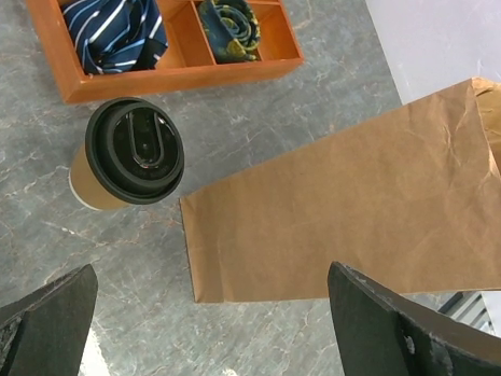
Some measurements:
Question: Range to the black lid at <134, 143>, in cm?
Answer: 33.4 cm.

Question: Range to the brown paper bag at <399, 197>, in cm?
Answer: 27.1 cm.

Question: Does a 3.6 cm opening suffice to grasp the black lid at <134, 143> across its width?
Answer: No.

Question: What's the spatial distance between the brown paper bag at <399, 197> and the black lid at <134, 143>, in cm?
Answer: 19.8 cm.

